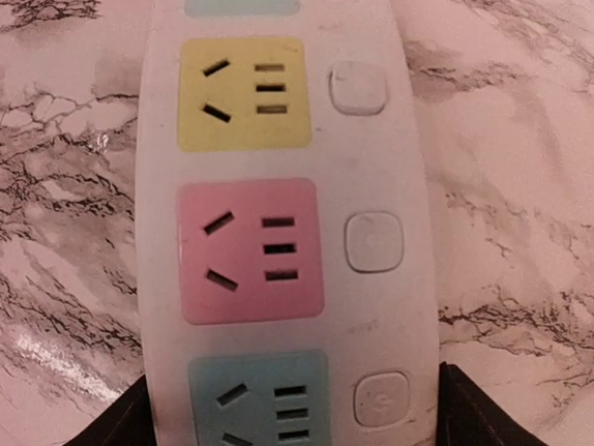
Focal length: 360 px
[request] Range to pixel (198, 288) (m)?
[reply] 0.081m
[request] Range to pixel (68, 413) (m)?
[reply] 0.110m
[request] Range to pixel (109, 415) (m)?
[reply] 0.068m
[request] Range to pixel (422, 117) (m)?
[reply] 0.125m
